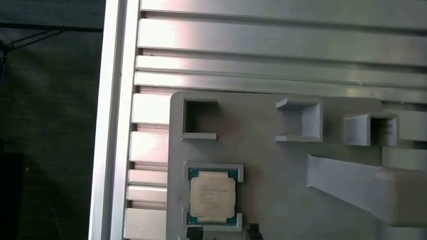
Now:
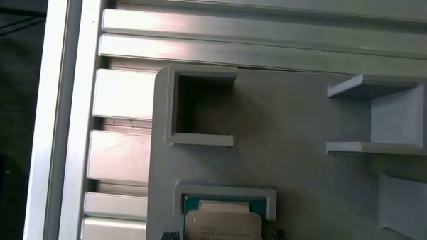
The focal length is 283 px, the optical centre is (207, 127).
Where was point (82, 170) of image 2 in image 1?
[126, 156]
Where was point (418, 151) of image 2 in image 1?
[318, 140]
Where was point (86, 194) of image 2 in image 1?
[129, 170]
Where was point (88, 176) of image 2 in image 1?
[130, 159]
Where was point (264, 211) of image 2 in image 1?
[236, 176]
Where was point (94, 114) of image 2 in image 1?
[132, 121]
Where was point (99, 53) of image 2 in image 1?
[135, 83]
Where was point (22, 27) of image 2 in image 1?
[38, 39]
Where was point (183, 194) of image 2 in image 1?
[189, 168]
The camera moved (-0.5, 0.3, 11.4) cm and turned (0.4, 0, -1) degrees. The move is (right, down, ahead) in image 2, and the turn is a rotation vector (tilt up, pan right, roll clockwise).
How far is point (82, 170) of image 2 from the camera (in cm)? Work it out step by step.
Same point in image 1: (126, 156)
Lens distortion: small
Without the rotation = (126, 156) rotated by (-0.4, 0, 1) degrees = (125, 157)
Shift in x = 125 - 82 = 43 px
Pixels from centre = 125 - 207 = -82 px
Depth = (focal length * move right - pixels from centre * move ahead) / shift = (283 * (-0.5) - (-82) * 11.4) / 43 = (-141.5 - (-934.8)) / 43 = 793.3 / 43 = 18.4 cm
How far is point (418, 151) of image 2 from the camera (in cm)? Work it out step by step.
Same point in image 1: (318, 140)
Lens distortion: small
Without the rotation = (318, 140) rotated by (-0.4, 0, 1) degrees = (318, 144)
Shift in x = 318 - 418 = -100 px
Pixels from centre = 318 - 207 = 111 px
Depth = (focal length * move right - pixels from centre * move ahead) / shift = (283 * (-0.5) - 111 * 11.4) / (-100) = (-141.5 - 1265.4) / (-100) = -1406.9 / (-100) = 14.1 cm
